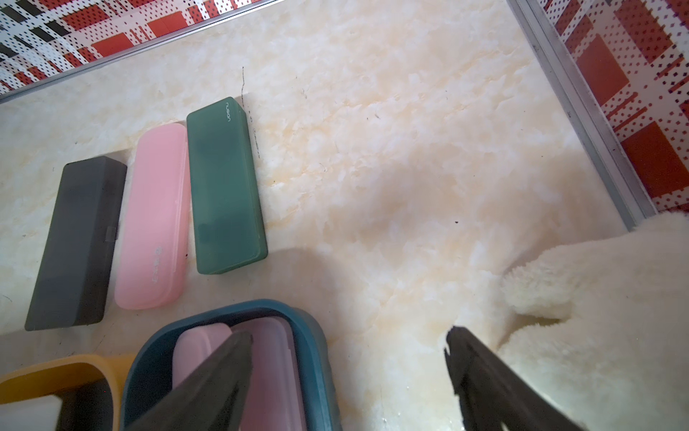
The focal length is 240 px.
From where the camera stands, is the black case seen at (76, 243) or the plush toy seen at (596, 317) closer?
Answer:
The plush toy.
Would you say point (157, 47) is behind point (343, 83), depth-wise, from the camera's view? Answer yes or no.
Answer:
Yes.
camera to point (114, 402) distance pls
Answer:
About 19.5 cm.
Distance of point (375, 127) from camera < 13 cm? Answer yes or no.
Answer:
No.
Out of point (221, 132) and point (275, 58), which is closer in?
Answer:
Point (221, 132).
Is point (515, 26) less than 70 cm away from where the picture was taken? Answer yes or no.
Answer:
Yes.
